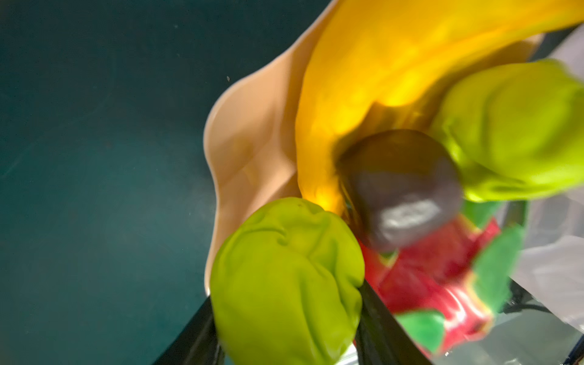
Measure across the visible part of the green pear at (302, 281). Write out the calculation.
True span ≈ 5.5 cm
Edge pixels: (210, 281), (363, 281)
Apparent span = 363 - 210 = 153 px
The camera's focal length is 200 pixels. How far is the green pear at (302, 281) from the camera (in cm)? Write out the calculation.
Depth = focal length · true span / apparent span = 200 · 5.5 / 153 = 7.2 cm
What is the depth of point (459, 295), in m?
0.108
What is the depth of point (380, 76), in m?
0.072
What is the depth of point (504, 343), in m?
0.424
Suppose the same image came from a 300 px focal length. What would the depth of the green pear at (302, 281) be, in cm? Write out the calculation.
Depth = focal length · true span / apparent span = 300 · 5.5 / 153 = 10.8 cm
